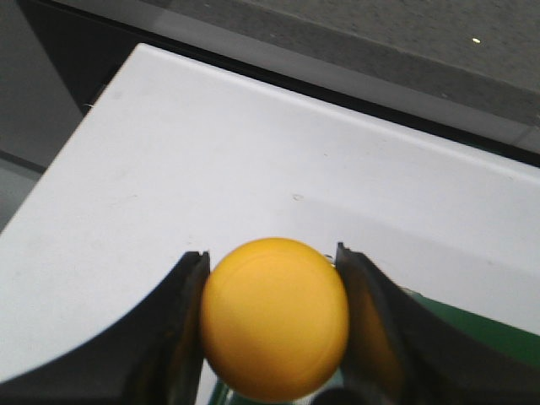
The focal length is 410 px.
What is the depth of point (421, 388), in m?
0.068
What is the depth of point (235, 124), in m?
0.425
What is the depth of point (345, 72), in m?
0.404
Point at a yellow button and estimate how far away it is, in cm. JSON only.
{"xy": [274, 311], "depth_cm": 10.0}
